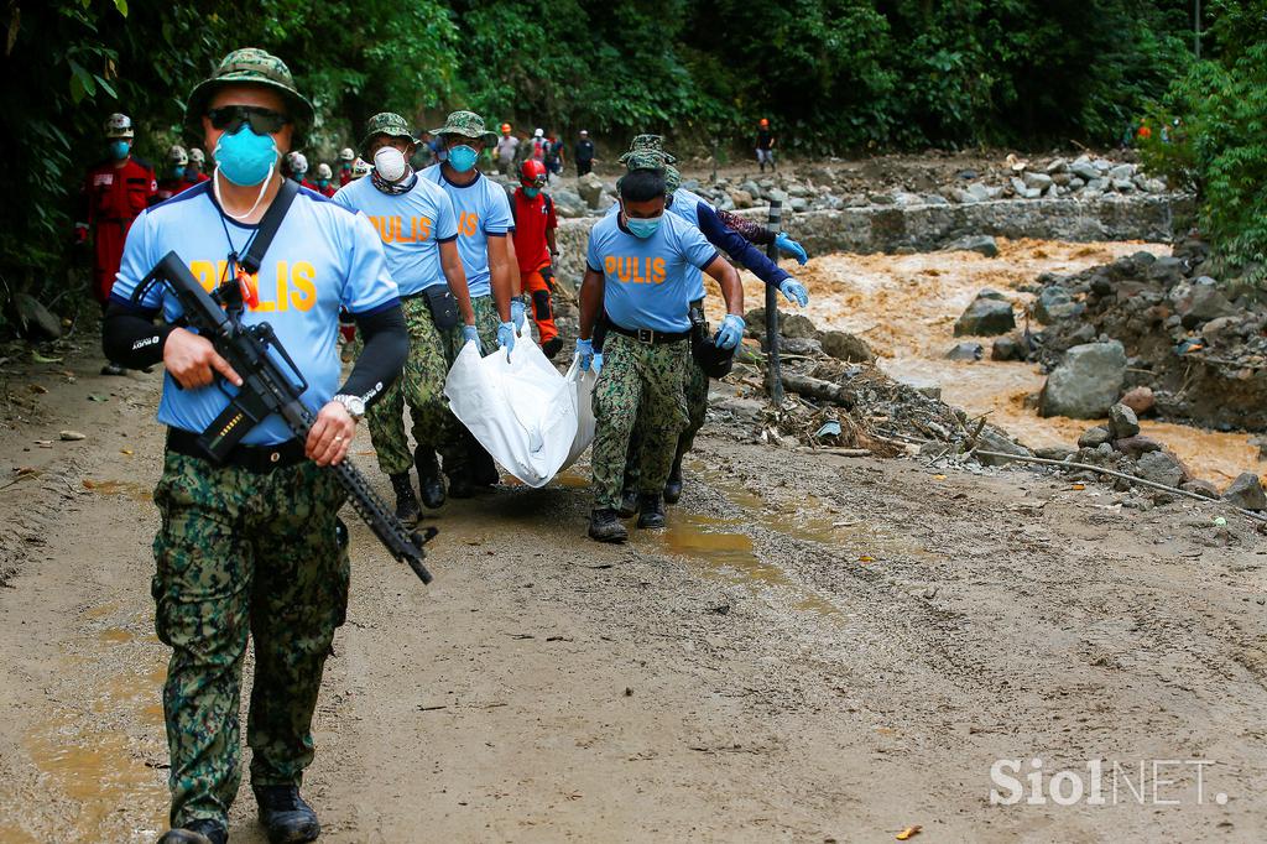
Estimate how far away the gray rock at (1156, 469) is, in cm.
856.2
